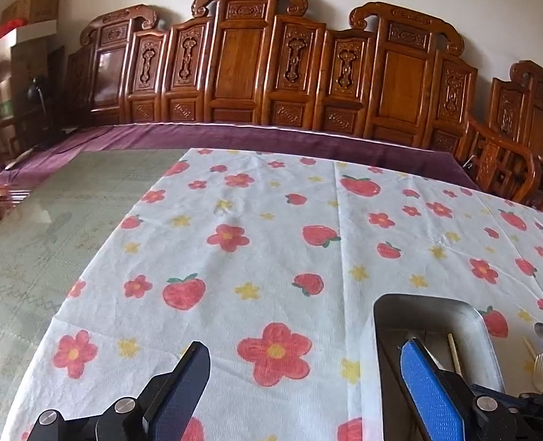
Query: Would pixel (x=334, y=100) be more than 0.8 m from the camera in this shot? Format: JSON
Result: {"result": true}
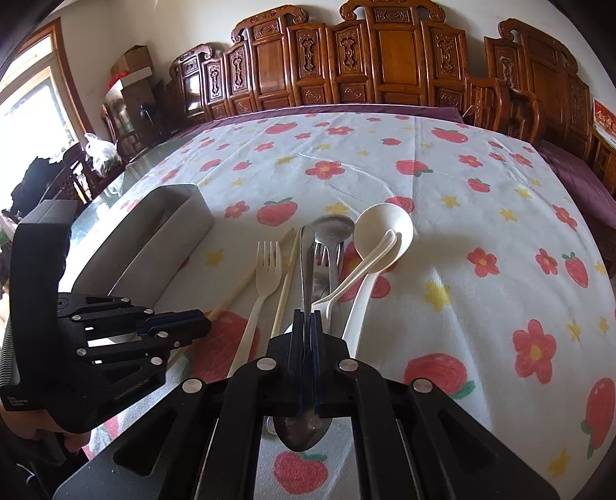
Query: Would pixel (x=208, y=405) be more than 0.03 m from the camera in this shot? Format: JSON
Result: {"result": true}
